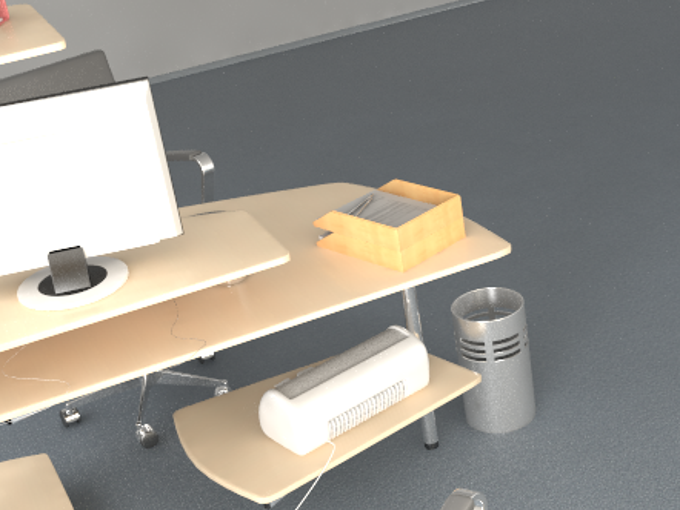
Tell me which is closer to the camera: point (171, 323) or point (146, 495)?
point (171, 323)

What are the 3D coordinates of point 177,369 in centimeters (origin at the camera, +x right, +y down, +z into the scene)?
(-53, 38, 456)

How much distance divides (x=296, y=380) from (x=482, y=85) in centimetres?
355

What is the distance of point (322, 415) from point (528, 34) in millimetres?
4425

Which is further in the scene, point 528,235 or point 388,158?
point 388,158

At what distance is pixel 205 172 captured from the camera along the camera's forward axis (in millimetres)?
4076

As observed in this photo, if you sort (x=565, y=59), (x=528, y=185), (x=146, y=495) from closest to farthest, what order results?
(x=146, y=495), (x=528, y=185), (x=565, y=59)

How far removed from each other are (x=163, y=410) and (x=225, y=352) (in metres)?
0.37

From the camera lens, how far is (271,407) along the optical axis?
11.3 ft

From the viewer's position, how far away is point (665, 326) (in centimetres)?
430

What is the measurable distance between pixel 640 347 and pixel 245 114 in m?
3.18

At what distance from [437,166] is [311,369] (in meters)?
2.46

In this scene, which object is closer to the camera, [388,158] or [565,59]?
[388,158]

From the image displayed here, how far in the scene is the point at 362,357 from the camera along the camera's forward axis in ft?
11.6

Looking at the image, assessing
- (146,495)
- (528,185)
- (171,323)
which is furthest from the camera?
(528,185)

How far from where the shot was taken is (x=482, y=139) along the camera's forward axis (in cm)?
606

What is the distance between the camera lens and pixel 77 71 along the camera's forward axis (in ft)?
14.0

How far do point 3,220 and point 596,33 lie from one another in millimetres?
4835

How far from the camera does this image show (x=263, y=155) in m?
6.29

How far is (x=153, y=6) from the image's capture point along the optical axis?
747cm

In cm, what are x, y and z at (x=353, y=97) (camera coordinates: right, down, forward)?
(7, -79, 686)

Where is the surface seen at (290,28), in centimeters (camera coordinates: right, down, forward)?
(-28, -128, 780)

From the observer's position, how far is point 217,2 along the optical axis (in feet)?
24.9
